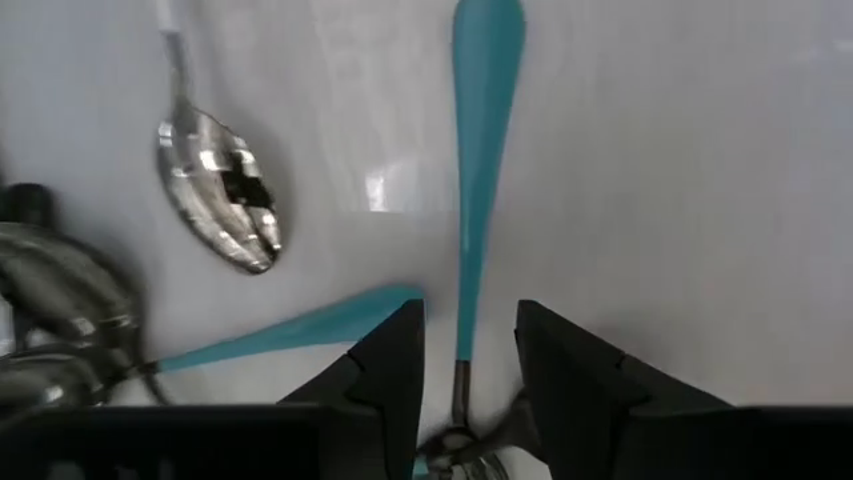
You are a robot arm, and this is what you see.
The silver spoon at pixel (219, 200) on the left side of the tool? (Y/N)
Y
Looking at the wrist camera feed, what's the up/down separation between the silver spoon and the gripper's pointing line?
2.2 centimetres up
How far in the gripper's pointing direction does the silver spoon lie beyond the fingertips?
approx. 3.7 centimetres
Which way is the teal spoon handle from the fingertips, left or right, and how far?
0.4 centimetres right
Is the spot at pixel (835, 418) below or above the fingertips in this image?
below
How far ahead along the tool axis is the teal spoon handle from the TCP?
approx. 3.1 centimetres
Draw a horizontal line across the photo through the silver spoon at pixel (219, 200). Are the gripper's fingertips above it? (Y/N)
N
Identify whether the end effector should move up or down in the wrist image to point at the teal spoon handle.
up
